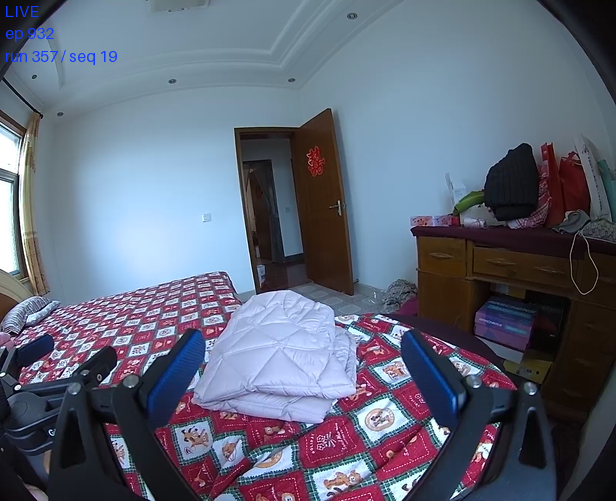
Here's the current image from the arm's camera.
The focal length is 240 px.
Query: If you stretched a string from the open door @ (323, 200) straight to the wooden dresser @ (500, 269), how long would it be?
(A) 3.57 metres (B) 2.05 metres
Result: B
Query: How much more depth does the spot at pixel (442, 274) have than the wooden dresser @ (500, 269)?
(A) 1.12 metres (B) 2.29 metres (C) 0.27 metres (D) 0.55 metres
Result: C
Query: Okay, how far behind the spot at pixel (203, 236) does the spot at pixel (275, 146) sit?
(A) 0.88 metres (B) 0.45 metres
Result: A
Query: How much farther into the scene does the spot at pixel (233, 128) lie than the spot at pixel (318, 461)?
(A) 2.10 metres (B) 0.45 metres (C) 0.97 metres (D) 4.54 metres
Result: A
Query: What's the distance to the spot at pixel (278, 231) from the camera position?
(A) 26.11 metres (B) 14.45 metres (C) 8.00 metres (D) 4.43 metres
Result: D
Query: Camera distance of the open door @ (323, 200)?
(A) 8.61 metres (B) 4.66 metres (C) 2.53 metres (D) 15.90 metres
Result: C
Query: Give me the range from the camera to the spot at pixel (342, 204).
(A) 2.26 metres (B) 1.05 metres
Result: A
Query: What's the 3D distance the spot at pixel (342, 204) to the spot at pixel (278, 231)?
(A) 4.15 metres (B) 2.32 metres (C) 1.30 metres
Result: B
